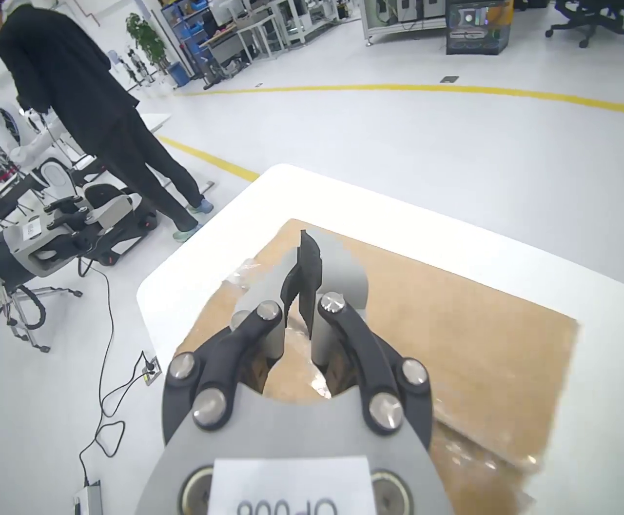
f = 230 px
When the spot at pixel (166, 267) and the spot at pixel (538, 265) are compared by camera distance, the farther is the spot at pixel (166, 267).
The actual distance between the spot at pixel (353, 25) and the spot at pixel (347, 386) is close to 5118 millimetres.
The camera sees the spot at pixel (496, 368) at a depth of 158 millimetres.
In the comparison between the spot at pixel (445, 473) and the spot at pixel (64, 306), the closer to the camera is the spot at pixel (445, 473).
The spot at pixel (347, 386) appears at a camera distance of 73 millimetres.
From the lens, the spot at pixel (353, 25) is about 3553 millimetres away.
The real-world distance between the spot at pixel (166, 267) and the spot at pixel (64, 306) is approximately 2026 millimetres.
